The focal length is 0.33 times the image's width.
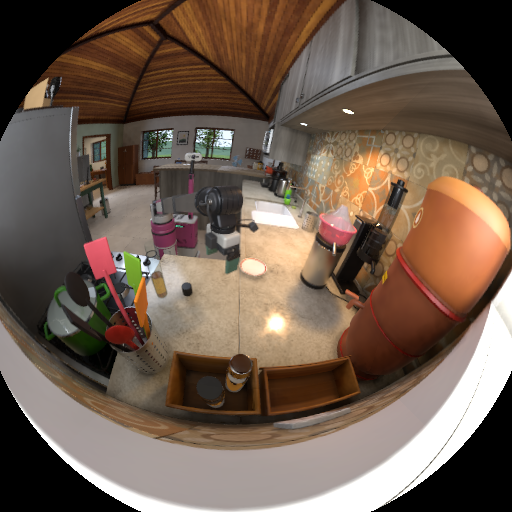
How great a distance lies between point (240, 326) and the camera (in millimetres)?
489

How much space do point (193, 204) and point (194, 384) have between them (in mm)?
513

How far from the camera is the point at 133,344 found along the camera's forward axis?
0.725 feet

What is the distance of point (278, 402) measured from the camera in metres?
0.303

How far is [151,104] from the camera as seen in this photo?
3.144 metres

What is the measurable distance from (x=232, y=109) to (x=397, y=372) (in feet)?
21.049

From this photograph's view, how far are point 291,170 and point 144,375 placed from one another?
238.5 centimetres

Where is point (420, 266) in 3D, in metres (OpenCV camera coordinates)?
(0.305, 0.019, 0.207)

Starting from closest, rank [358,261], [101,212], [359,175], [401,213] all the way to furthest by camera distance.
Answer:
[401,213]
[358,261]
[359,175]
[101,212]

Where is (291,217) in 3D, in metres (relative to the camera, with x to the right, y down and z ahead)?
(0.293, -0.318, 1.352)

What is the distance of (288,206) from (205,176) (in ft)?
4.795

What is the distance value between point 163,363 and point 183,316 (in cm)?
17.3

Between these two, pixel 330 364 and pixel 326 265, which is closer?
pixel 330 364

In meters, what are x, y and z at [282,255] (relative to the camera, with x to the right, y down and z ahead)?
(0.139, -0.003, 0.882)

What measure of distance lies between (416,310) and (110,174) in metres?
7.450

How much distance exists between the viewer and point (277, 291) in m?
0.639

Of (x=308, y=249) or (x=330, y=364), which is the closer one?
(x=330, y=364)

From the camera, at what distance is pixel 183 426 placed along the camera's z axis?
0.131 metres

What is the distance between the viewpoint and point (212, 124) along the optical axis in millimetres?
4330

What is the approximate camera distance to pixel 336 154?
983 mm

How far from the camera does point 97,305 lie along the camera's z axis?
31.0 centimetres

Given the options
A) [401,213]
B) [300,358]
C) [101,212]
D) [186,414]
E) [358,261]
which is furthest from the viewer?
[101,212]
